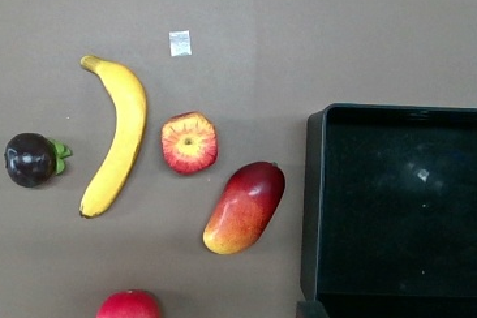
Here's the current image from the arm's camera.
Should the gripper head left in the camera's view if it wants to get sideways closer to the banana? yes
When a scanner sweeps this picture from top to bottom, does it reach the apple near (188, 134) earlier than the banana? no
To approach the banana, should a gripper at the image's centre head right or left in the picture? left
